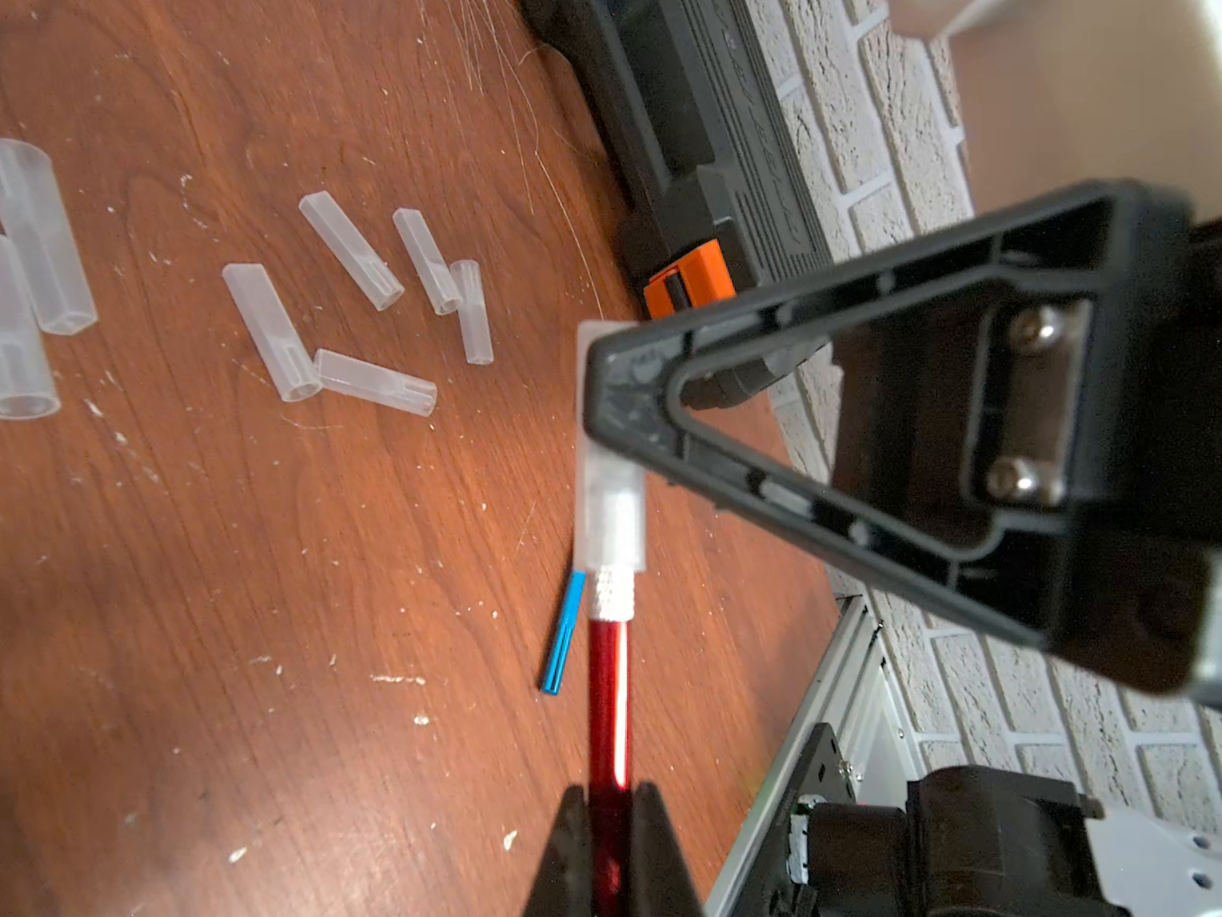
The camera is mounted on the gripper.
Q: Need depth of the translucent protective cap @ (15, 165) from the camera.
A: 132 millimeters
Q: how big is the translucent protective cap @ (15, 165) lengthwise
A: 48 millimeters
